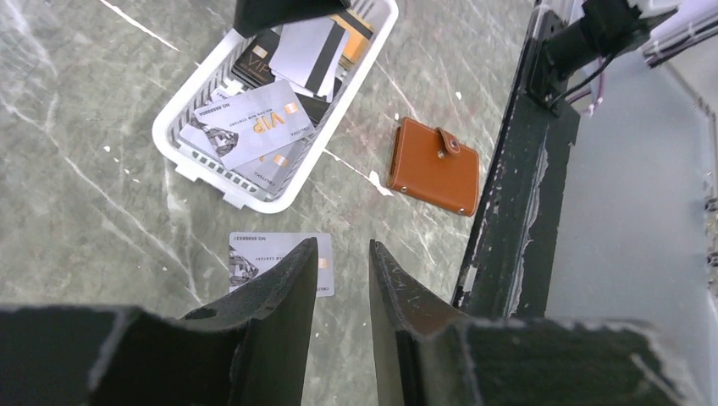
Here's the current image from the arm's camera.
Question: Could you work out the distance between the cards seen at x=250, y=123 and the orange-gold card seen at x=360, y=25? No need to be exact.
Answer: 170 mm.

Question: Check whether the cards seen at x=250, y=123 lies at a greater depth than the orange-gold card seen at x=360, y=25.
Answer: Nope.

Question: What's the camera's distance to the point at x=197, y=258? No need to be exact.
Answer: 269 mm.

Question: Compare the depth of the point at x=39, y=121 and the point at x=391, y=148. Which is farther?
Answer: The point at x=391, y=148.

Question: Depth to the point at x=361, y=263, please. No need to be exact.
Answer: 332 mm.

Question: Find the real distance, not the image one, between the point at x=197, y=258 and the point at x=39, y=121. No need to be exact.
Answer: 139 mm.

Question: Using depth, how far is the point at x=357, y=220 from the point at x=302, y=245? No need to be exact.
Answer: 206 mm.

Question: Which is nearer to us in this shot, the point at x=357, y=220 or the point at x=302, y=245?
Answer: The point at x=302, y=245.

